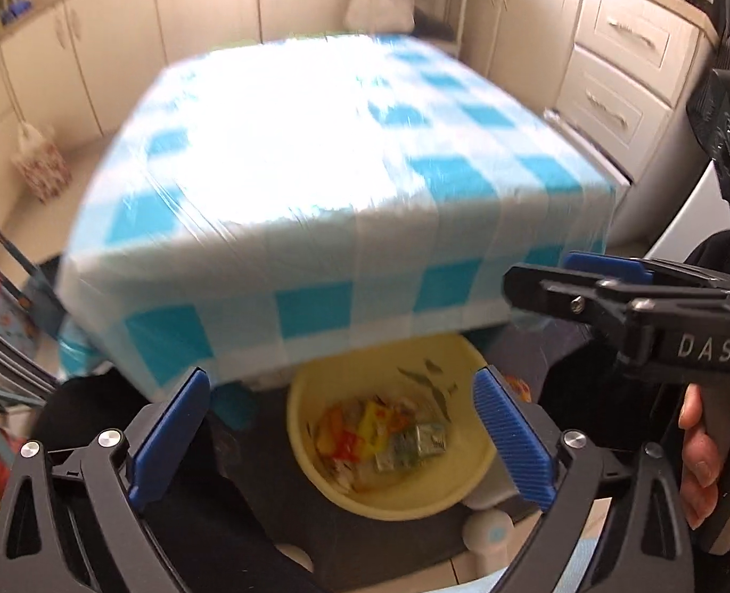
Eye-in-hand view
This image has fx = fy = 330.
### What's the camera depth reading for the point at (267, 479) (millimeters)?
Approximately 475 millimeters.

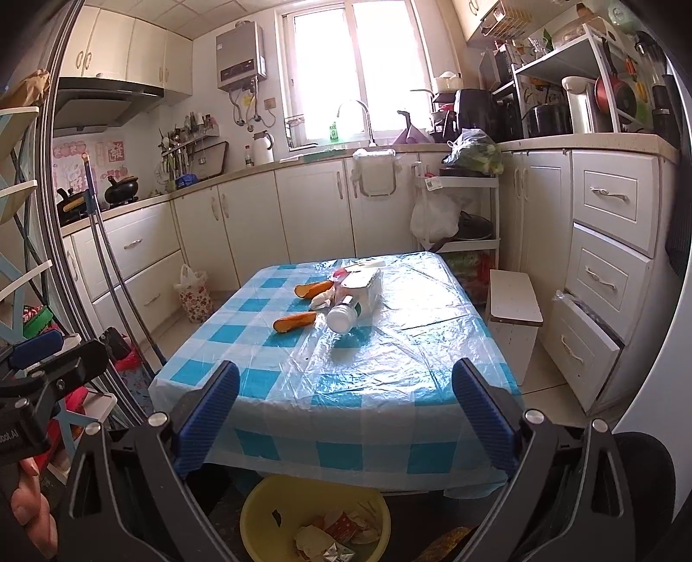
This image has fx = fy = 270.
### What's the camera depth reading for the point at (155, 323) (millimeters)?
Approximately 1218 millimeters.

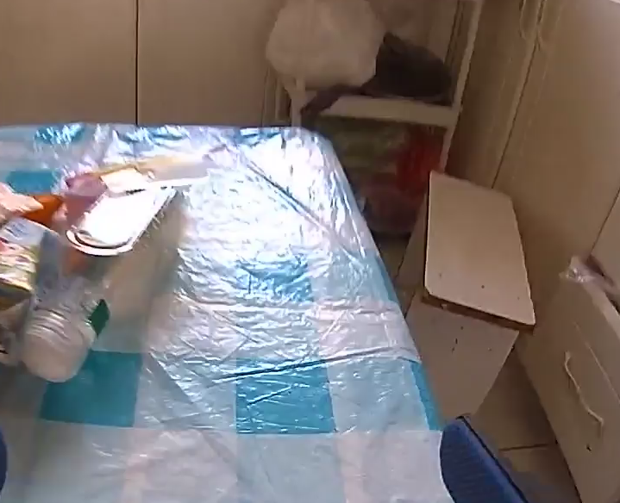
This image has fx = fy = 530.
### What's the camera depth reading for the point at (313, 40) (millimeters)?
Approximately 977 millimeters.

